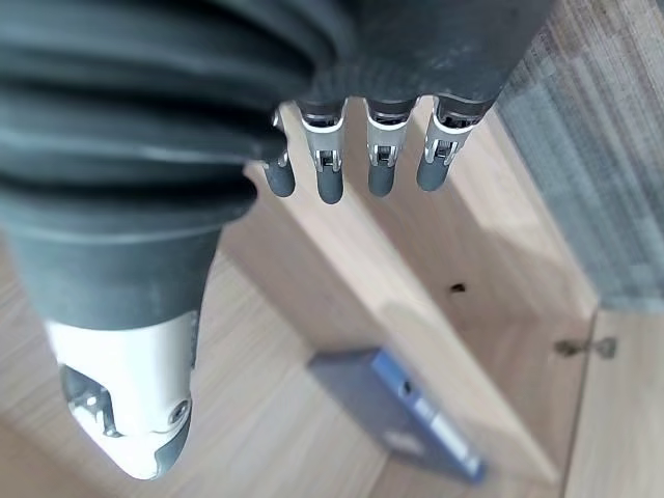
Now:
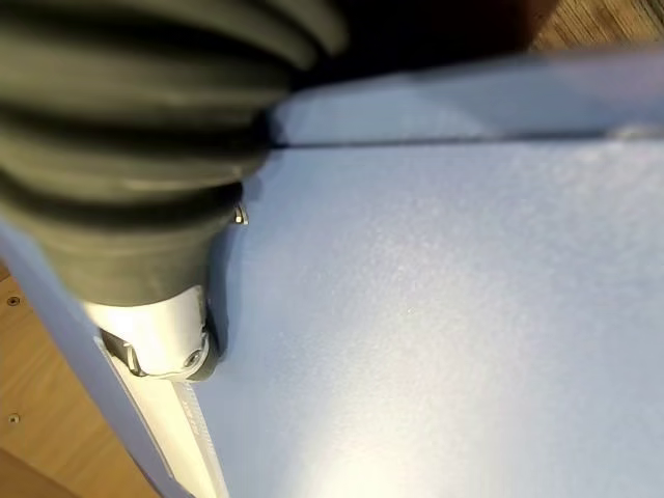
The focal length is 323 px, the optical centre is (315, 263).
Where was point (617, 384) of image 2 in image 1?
out of view
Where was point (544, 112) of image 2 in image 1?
out of view
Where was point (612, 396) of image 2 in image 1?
out of view
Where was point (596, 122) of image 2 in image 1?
out of view
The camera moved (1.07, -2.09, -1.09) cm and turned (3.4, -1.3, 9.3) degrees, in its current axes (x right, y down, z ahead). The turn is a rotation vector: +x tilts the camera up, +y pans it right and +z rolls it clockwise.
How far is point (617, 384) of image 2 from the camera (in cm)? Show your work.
Same point in image 1: out of view, so can't triangulate
Depth by eye ≈ 6.2 cm
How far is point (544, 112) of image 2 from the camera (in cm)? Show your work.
Same point in image 1: out of view, so can't triangulate
Depth by eye ≈ 4.8 cm
